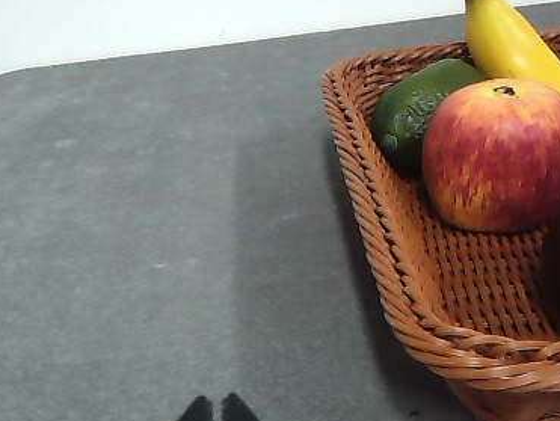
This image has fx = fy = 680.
At what distance from the camera does the dark green avocado located at x=421, y=113 appear?
Approx. 38.3 cm

When you look at this photo, can you tell me which of the two, the red-orange apple located at x=497, y=153 or the spot at x=381, y=104, is positioned farther away from the camera that took it?
The spot at x=381, y=104

Which one is more distant from the lens: the spot at x=550, y=193 or the spot at x=113, y=405?
The spot at x=550, y=193

Tell me the distance from the viewpoint to the spot at x=159, y=24.
Approx. 70.5 cm

Distance of the spot at x=218, y=272 from the lens?
Approx. 36.0 cm

Please report the distance between the lens and the spot at x=548, y=165.
Approx. 32.2 cm

For this image, is the spot at x=116, y=411 less than 10 cm away from the camera?
No

